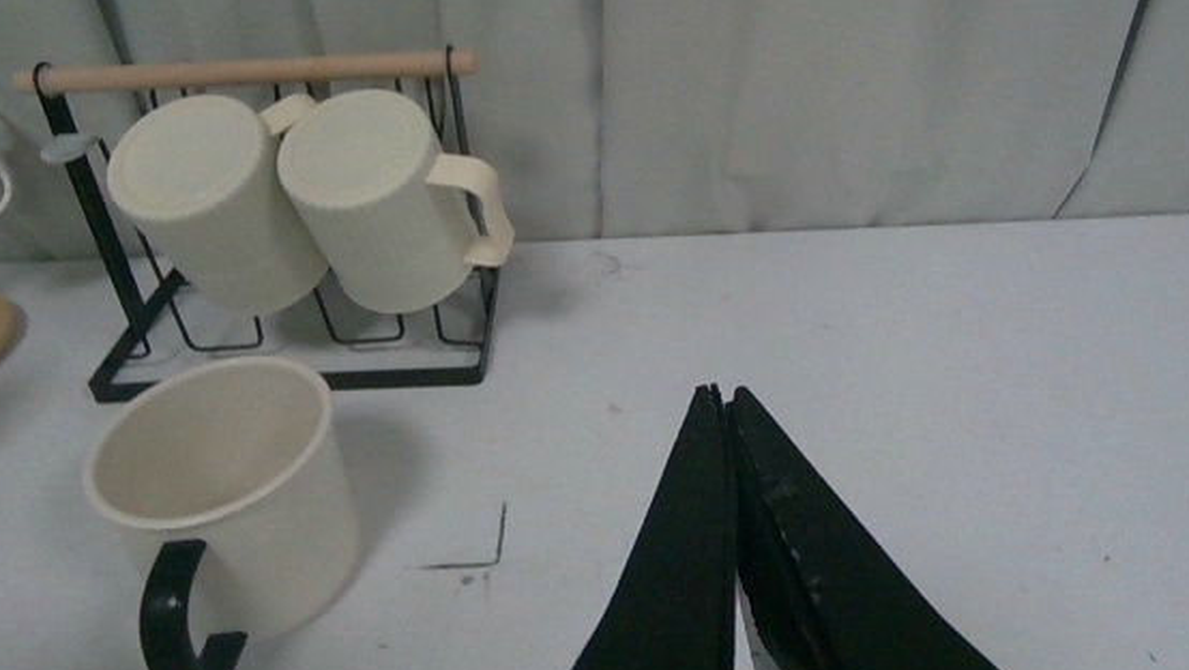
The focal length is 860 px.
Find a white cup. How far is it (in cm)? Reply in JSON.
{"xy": [192, 170], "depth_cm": 39.6}
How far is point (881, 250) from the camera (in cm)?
60.1
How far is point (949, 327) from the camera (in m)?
0.527
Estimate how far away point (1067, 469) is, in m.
0.429
